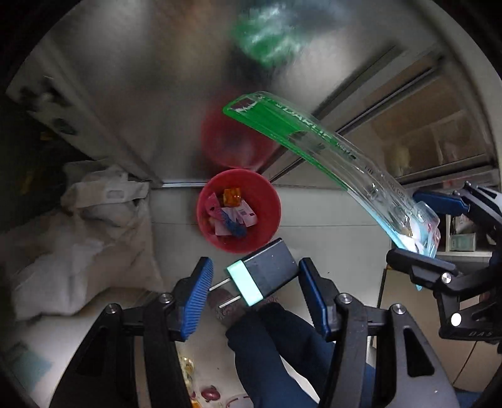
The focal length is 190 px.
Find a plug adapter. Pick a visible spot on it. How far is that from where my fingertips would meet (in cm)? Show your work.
Where the fingertips would meet: pixel (252, 260), depth ≈ 13.1 cm
Plug adapter: pixel (263, 272), depth ≈ 10.7 cm
Ahead = object depth - fingertip depth = 10.7 - 13.1 = -2.4 cm
Right of the fingertips ≈ 0.6 cm
Down from the fingertips ≈ 0.2 cm
Straight-line distance = √(ahead² + right² + down²) = √((-2.4)² + 0.6² + 0.2²) = 2.5 cm
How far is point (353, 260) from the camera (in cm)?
84.8
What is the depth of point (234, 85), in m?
0.171
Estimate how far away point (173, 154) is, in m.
0.355
